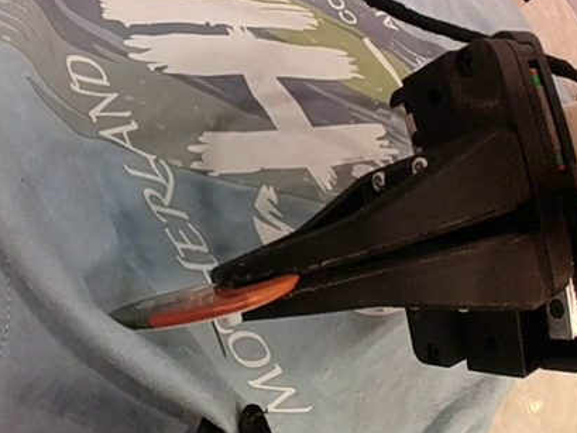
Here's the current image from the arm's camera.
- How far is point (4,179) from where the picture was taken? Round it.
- About 0.14 meters
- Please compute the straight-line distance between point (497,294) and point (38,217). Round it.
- About 0.13 meters
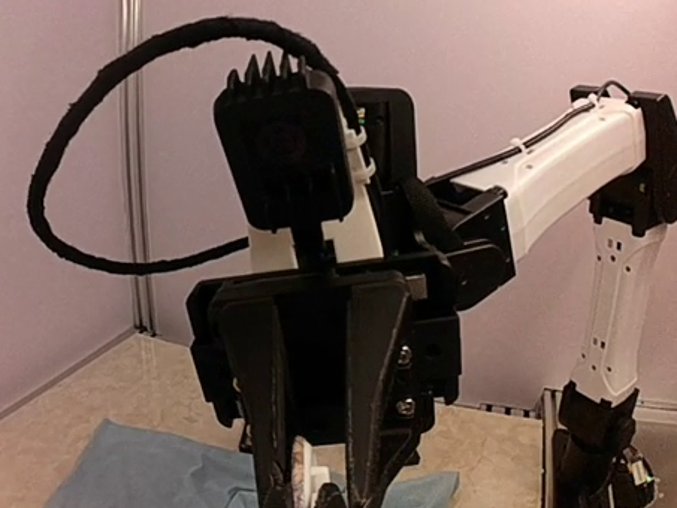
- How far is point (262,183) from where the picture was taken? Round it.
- About 0.16 meters
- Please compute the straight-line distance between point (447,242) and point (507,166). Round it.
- About 0.09 meters
